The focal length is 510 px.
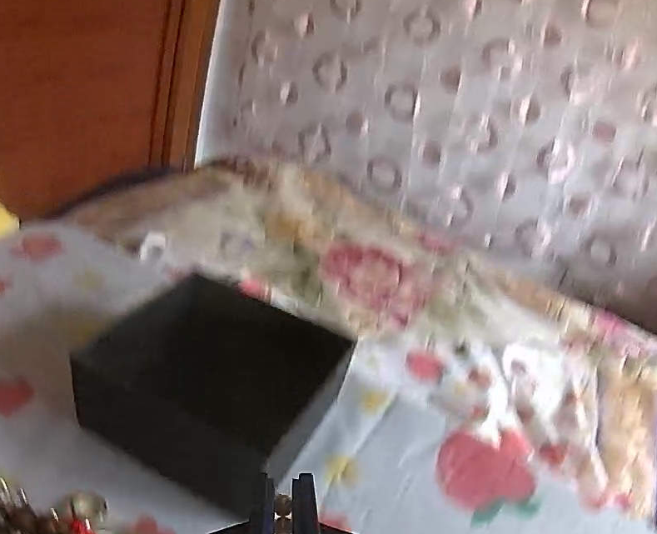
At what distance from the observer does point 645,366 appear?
1.049m

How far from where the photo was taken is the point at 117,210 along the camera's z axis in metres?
1.034

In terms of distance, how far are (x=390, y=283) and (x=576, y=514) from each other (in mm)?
835

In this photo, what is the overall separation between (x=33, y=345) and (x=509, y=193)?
6.274 ft

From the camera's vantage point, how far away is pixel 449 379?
2.785 ft

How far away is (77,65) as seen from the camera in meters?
0.976

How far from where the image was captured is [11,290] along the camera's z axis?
14.84 inches

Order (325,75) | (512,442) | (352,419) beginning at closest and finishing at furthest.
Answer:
(352,419) → (512,442) → (325,75)

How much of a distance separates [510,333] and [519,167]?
3.468 feet

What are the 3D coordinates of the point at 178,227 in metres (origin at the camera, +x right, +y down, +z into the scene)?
(-0.306, -0.087, 1.030)

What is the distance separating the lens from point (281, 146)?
2270 millimetres

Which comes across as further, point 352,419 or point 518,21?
point 518,21

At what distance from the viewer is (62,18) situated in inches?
34.52

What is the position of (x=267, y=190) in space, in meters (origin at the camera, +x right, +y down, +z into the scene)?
(-0.153, -0.200, 1.313)

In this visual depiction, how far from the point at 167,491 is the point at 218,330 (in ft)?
0.433

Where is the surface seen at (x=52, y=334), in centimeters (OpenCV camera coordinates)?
(-20.6, 4.4, 34.3)

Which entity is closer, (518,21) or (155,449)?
(155,449)

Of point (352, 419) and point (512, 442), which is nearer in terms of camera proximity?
point (352, 419)

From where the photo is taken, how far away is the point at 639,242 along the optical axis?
1758 millimetres

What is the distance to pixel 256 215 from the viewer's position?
3.952ft

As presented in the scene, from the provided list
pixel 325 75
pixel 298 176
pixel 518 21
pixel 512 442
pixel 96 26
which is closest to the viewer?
pixel 512 442

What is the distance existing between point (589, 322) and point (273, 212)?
842 millimetres

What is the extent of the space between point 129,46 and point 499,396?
111.1 centimetres
